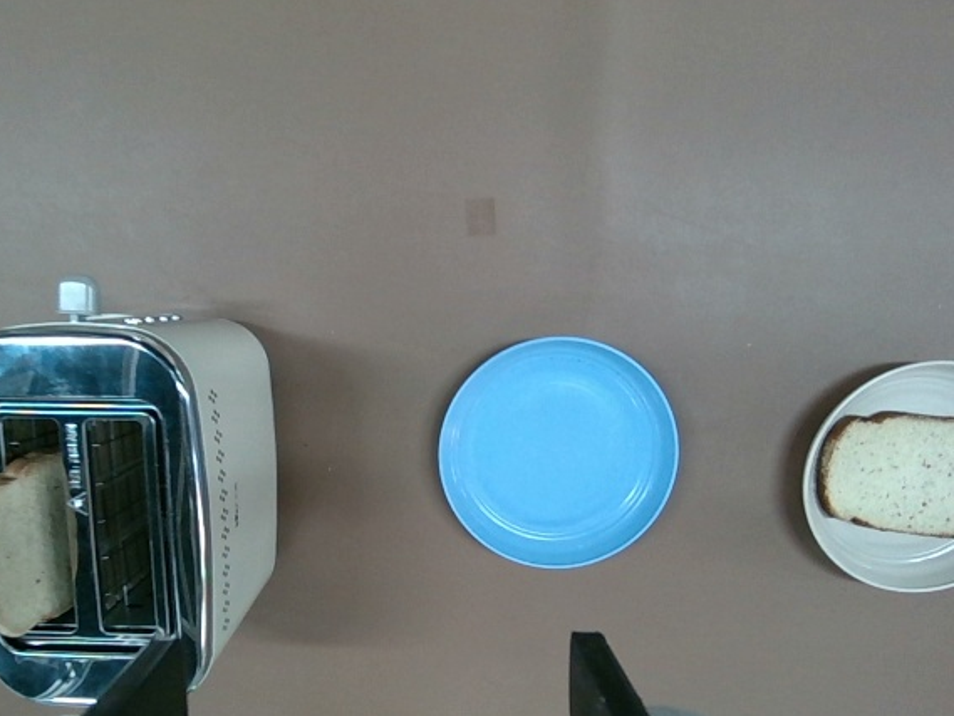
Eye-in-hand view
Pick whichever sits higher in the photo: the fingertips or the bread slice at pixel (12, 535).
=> The bread slice at pixel (12, 535).
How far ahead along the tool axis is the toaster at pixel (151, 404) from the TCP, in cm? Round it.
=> 22 cm.
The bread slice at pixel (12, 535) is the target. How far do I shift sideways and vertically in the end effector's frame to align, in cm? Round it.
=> 23 cm left, 3 cm down.
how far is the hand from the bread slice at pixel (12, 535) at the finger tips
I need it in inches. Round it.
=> 12 in.
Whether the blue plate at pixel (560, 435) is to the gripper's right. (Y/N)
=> Y.
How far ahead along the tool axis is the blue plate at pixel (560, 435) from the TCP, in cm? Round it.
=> 39 cm.
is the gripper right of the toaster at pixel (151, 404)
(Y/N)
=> Y.
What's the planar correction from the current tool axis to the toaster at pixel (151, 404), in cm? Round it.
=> 15 cm left, 4 cm up.
